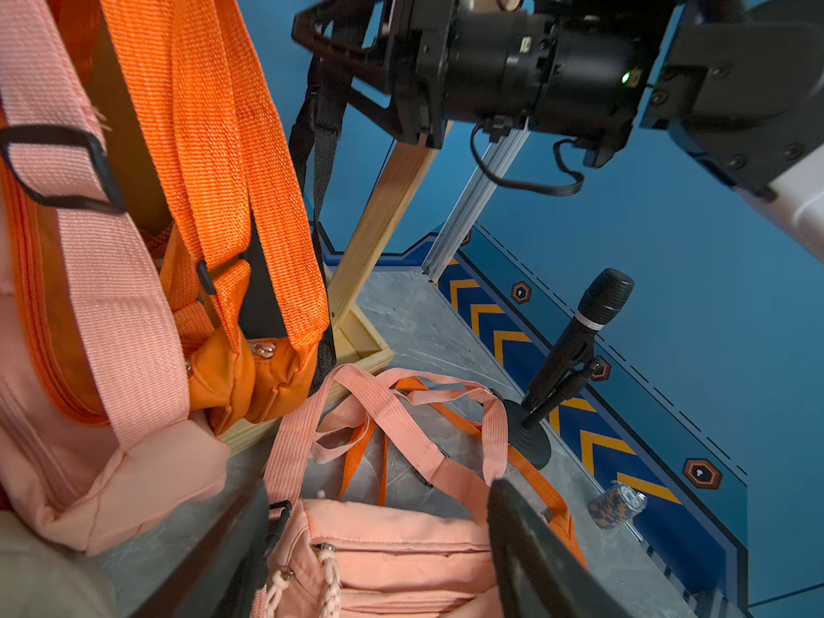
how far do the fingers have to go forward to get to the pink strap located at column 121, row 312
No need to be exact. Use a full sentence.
Projected onto the approach axis, the distance from the fingertips to the pink strap located at column 121, row 312 comes to 8 cm.

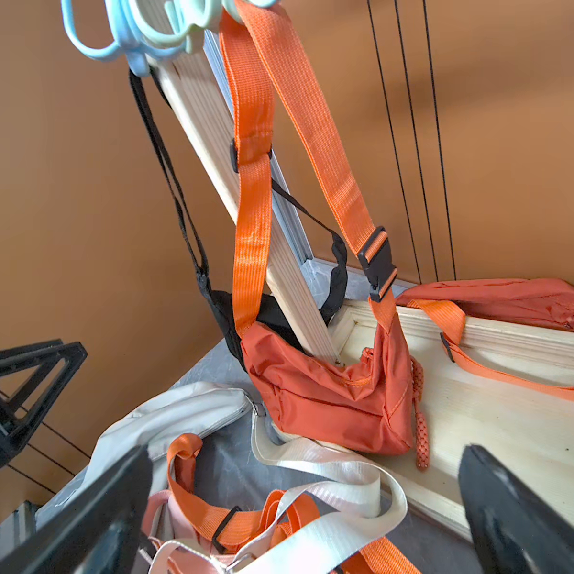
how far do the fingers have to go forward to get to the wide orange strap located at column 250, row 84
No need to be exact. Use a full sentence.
Projected onto the approach axis, the distance from the fingertips to the wide orange strap located at column 250, row 84 comes to 21 cm.

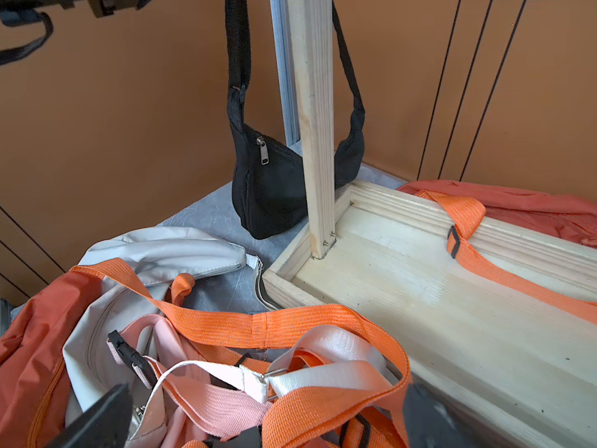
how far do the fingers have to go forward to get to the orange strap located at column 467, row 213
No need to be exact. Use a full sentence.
Projected onto the approach axis, the distance from the fingertips to the orange strap located at column 467, row 213 comes to 28 cm.

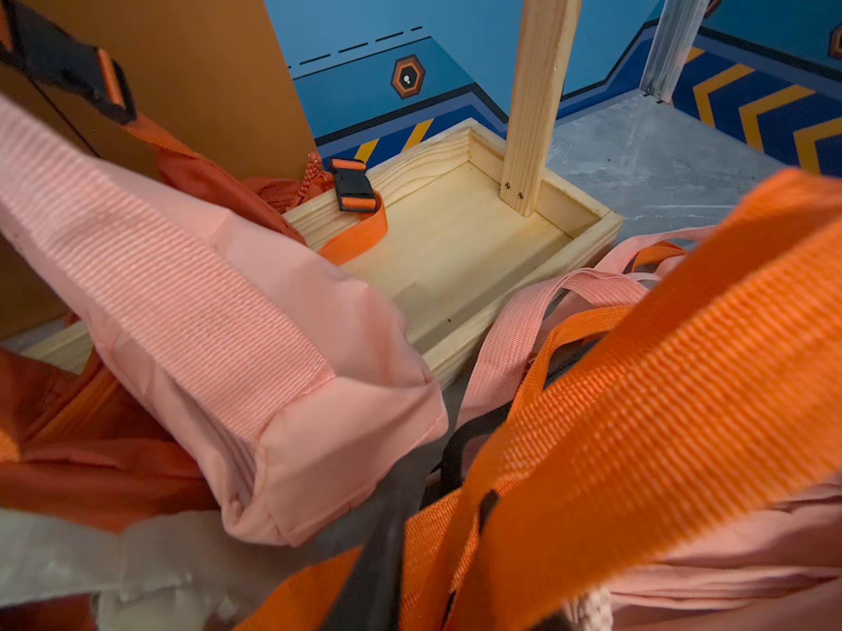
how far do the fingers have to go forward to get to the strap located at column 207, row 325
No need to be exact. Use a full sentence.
Projected onto the approach axis, the distance from the fingertips to the strap located at column 207, row 325 comes to 3 cm.

